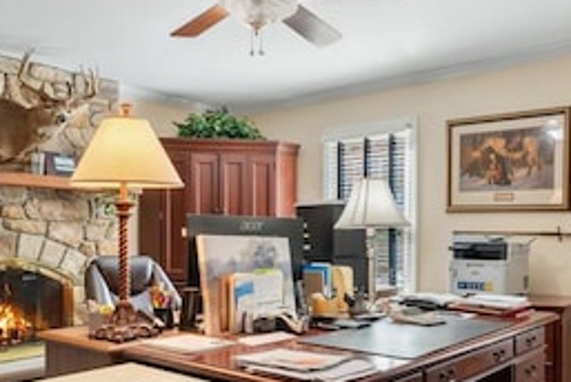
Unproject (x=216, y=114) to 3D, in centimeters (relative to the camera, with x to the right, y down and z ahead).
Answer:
(-57, -65, 524)

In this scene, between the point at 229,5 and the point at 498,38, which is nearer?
the point at 229,5

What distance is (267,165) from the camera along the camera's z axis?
17.0 feet

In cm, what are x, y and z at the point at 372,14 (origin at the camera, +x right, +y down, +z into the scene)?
(53, -102, 343)

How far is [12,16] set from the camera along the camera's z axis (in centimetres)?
372

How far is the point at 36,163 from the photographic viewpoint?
4.47 m

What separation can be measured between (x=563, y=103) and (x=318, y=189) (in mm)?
2262

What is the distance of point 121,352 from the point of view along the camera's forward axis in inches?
79.1

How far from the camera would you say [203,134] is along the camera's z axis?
5.12 metres

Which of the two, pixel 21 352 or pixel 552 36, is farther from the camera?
pixel 21 352

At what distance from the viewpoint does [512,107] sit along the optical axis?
4.08m

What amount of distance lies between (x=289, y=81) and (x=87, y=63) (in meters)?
1.58

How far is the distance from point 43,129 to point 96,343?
264 cm

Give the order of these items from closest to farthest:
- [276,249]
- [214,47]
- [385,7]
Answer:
[276,249] < [385,7] < [214,47]

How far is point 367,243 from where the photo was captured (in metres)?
2.94

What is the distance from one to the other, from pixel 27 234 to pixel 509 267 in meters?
3.46

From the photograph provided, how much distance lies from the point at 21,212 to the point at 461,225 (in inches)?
130

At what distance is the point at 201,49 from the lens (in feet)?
13.9

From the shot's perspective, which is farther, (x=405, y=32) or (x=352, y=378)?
(x=405, y=32)

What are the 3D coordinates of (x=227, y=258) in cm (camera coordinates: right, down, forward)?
(-21, 27, 226)

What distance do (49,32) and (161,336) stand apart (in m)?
2.60

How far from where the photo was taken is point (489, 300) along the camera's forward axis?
277 cm

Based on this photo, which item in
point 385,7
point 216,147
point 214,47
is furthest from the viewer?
point 216,147
